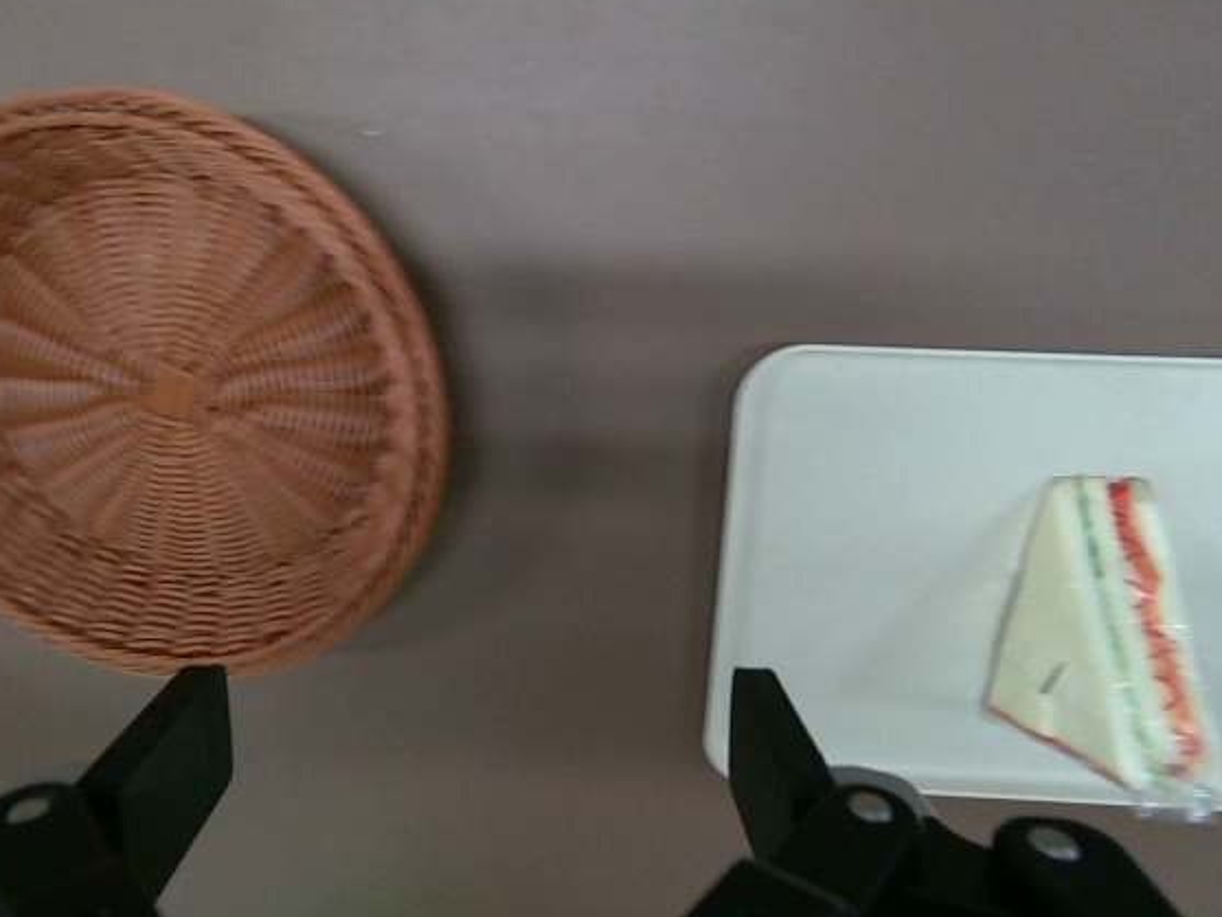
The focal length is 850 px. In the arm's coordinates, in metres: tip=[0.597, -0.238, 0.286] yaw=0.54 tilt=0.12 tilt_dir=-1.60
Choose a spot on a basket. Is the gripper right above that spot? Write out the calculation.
Basket: at (150, 374)
Going straight down, the gripper lands at: (559, 359)
Error right in the image ≈ -0.211 m
Error up in the image ≈ -0.004 m
Image right, in the arm's axes = (cos(yaw), sin(yaw)) = (cos(0.54), sin(0.54)) = (0.858, 0.514)
Image up, in the arm's axes = (-sin(yaw), cos(yaw)) = (-0.514, 0.858)
Move = error right * image right + error up * image up = -0.211 * (0.858, 0.514) + (-0.004) * (-0.514, 0.858) = (-0.179, -0.112) m
Target = tip + move = (0.597, -0.238) + (-0.179, -0.112) = (0.418, -0.350) m
Distance to move = sqrt((-0.179)^2 + (-0.112)^2) = 0.211 m
Lined up (within 0.02 m)? 0.211 >= 0.02, so no
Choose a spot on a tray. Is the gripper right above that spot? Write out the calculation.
Tray: at (872, 505)
Going straight down, the gripper lands at: (559, 359)
Error right in the image ≈ 0.164 m
Error up in the image ≈ -0.078 m
Image right, in the arm's axes = (cos(yaw), sin(yaw)) = (cos(0.54), sin(0.54)) = (0.858, 0.514)
Image up, in the arm's axes = (-sin(yaw), cos(yaw)) = (-0.514, 0.858)
Move = error right * image right + error up * image up = 0.164 * (0.858, 0.514) + (-0.078) * (-0.514, 0.858) = (0.181, 0.017) m
Target = tip + move = (0.597, -0.238) + (0.181, 0.017) = (0.778, -0.221) m
Distance to move = sqrt(0.181^2 + 0.017^2) = 0.182 m
Lined up (within 0.02 m)? 0.182 >= 0.02, so no
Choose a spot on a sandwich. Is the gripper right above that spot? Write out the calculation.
Sandwich: at (1109, 626)
Going straight down, the gripper lands at: (559, 359)
Error right in the image ≈ 0.261 m
Error up in the image ≈ -0.115 m
Image right, in the arm's axes = (cos(yaw), sin(yaw)) = (cos(0.54), sin(0.54)) = (0.858, 0.514)
Image up, in the arm's axes = (-sin(yaw), cos(yaw)) = (-0.514, 0.858)
Move = error right * image right + error up * image up = 0.261 * (0.858, 0.514) + (-0.115) * (-0.514, 0.858) = (0.283, 0.035) m
Target = tip + move = (0.597, -0.238) + (0.283, 0.035) = (0.880, -0.203) m
Distance to move = sqrt(0.283^2 + 0.035^2) = 0.285 m
Lined up (within 0.02 m)? 0.285 >= 0.02, so no
